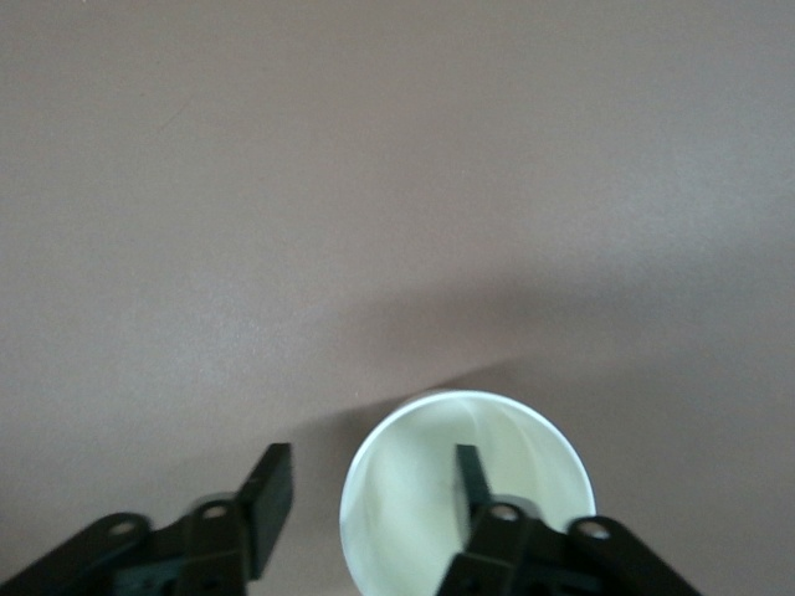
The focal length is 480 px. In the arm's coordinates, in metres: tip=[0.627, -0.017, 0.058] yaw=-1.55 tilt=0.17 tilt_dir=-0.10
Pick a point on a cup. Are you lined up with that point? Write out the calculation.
Cup: at (415, 498)
Where the gripper would land: (374, 464)
Gap right in the image ≈ 0.017 m
Gap up in the image ≈ -0.019 m
Image right, in the arm's axes = (cos(yaw), sin(yaw)) = (cos(-1.55), sin(-1.55)) = (0.021, -1.000)
Image up, in the arm's axes = (-sin(yaw), cos(yaw)) = (1.000, 0.021)
Move = gap right × image right + gap up × image up = 0.017 × (0.021, -1.000) + (-0.019) × (1.000, 0.021) = (-0.019, -0.017) m
Goal = tip + move = (0.627, -0.017) + (-0.019, -0.017) = (0.608, -0.034) m
Length of the move = √((-0.019)² + (-0.017)²) = 0.025 m
Lined up (within 0.02 m)? 0.025 ≥ 0.02, so no
